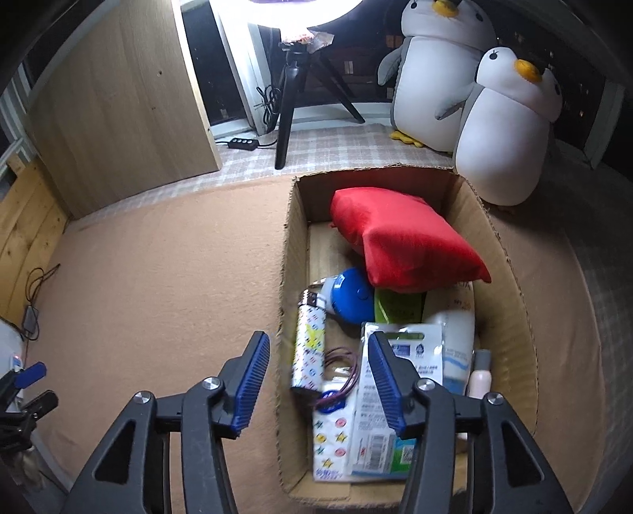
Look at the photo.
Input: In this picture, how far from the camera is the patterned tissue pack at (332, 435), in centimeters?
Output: 13.1
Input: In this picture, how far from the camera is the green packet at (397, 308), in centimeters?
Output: 17.6
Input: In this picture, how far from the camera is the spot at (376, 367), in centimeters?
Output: 10.3
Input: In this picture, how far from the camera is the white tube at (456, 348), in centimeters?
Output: 14.4
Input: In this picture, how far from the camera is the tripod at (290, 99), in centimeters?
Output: 27.9
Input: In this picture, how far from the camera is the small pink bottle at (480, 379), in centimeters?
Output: 13.8
